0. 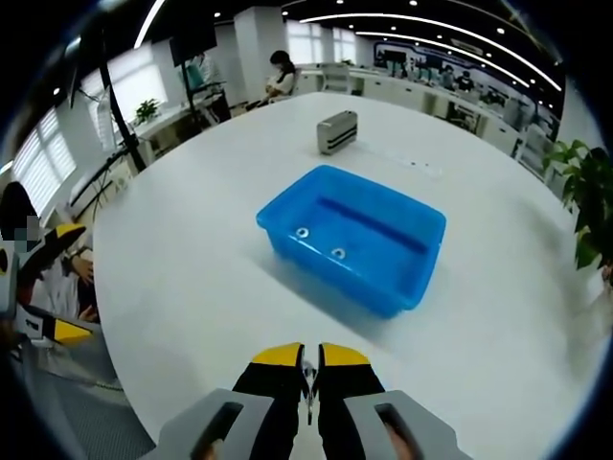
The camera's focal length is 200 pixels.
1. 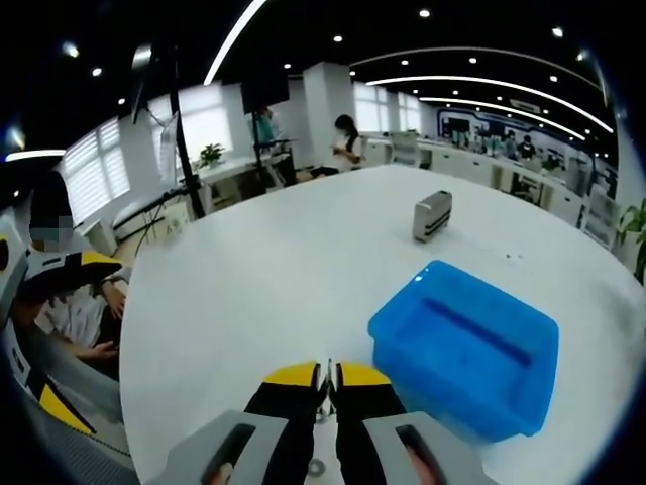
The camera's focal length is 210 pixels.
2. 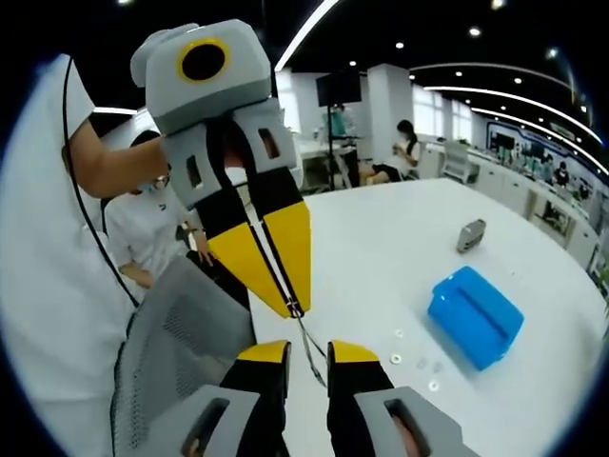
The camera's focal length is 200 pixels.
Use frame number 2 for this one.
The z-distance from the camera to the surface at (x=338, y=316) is 0.31 metres.
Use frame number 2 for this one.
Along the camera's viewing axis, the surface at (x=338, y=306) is 0.33 metres out.
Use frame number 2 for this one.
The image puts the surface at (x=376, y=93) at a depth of 3.13 metres.
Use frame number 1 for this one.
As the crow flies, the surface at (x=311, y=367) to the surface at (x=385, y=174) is 0.83 metres.
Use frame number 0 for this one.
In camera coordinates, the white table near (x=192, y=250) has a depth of 0.24 metres.
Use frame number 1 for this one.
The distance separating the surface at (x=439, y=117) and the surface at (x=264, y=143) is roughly 6.21 metres.
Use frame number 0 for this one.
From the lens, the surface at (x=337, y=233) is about 0.24 metres away.
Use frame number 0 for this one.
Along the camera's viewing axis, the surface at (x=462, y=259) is 0.21 metres out.
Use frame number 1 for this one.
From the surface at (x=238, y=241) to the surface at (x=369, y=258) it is 0.26 metres.
